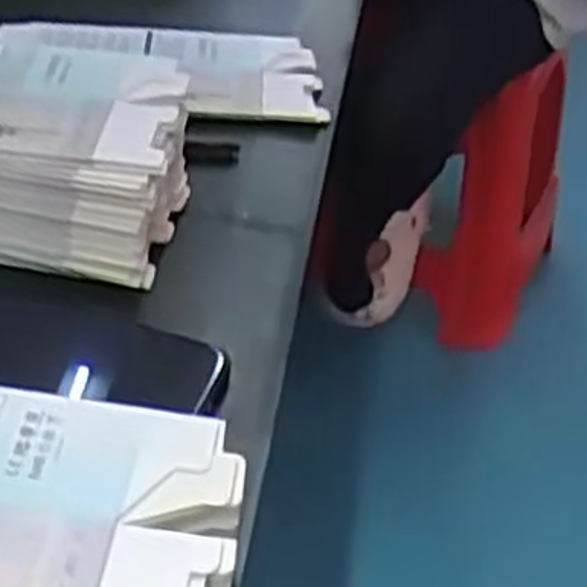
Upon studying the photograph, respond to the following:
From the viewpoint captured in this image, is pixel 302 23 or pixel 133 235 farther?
pixel 302 23

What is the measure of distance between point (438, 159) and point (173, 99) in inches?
37.09

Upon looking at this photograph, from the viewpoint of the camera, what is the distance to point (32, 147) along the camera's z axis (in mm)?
556

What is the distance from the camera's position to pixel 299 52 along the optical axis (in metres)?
0.787

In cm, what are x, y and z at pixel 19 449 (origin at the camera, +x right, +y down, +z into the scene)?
(-10.2, 5.8, 39.5)

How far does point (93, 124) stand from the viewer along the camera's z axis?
0.567 metres

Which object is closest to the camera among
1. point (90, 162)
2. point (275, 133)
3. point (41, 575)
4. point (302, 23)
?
point (41, 575)

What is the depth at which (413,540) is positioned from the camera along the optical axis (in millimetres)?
1844

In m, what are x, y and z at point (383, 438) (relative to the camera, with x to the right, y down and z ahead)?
(0.140, 0.226, 1.705)

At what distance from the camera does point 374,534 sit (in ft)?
5.799

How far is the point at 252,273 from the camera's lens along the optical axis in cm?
62.7

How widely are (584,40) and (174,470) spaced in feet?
3.812

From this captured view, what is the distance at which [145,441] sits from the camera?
40.5 centimetres

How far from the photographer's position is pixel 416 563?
6.078 ft

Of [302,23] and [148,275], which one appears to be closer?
[148,275]

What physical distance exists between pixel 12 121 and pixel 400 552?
1.399 metres

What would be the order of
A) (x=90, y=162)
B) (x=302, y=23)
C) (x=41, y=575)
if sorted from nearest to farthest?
(x=41, y=575), (x=90, y=162), (x=302, y=23)

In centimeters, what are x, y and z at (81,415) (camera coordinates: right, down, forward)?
(-8.2, 4.7, 41.3)

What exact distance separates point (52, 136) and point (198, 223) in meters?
0.109

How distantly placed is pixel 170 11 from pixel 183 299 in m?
0.586

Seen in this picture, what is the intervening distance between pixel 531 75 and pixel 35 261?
3.103 ft

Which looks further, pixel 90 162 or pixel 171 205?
pixel 171 205

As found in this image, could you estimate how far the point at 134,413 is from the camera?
1.363ft
